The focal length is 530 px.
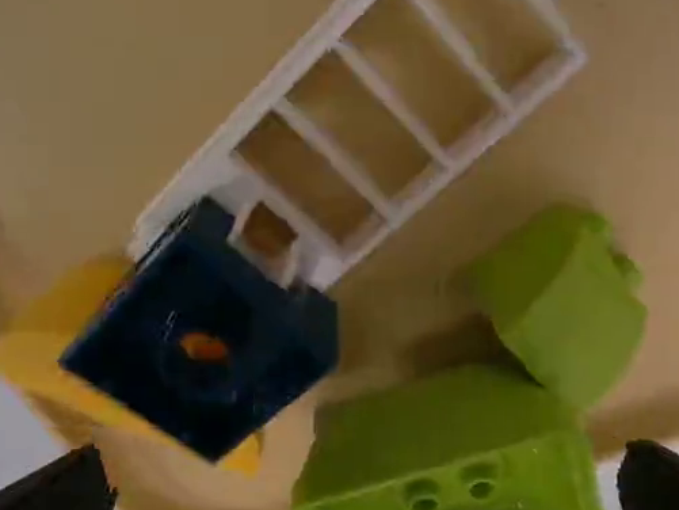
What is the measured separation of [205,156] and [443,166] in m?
0.053

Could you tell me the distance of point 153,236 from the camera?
4.84 inches

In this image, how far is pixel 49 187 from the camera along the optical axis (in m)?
0.130

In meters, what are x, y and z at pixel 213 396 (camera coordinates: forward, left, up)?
(0.094, 0.022, -0.025)

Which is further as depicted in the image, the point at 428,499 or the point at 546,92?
the point at 428,499

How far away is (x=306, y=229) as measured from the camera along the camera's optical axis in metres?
0.121

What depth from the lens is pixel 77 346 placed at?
88 mm

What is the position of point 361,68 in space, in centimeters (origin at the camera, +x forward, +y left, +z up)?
(11.5, -0.5, 4.0)

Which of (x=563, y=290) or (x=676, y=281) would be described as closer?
(x=563, y=290)

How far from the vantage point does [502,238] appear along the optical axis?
134mm

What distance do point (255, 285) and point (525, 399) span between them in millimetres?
65

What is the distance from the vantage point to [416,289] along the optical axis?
0.140m

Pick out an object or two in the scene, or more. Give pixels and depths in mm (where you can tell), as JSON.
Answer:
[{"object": "dark blue block", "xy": [206, 331], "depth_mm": 91}, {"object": "green block", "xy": [461, 471]}]

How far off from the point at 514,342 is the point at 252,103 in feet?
0.249

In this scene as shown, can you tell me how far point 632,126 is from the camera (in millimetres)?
123

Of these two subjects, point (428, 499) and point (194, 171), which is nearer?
point (194, 171)

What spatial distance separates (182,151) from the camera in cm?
12.6

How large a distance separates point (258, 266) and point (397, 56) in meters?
0.056
